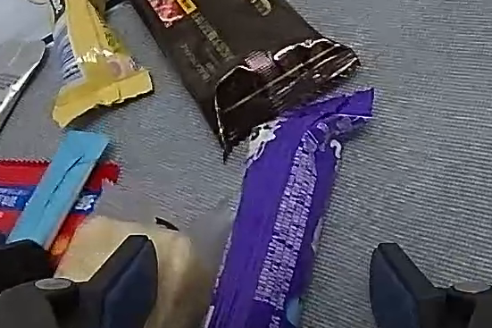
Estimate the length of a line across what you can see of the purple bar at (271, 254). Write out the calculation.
True size ≈ 2.2 cm
Opposite edges: (227, 240), (311, 268)
Size in the image = √((311 - 227)² + (268 - 240)²) = 89 px
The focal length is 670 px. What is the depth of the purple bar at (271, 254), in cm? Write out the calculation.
Distance = focal length · true size / size in the image = 670 · 2.2 / 89 = 16.6 cm
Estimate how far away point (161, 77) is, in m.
0.245
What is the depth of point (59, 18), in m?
0.258
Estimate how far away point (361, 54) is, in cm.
20.7
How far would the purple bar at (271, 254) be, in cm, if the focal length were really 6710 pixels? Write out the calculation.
Distance = focal length · true size / size in the image = 6710 · 2.2 / 89 = 165.9 cm
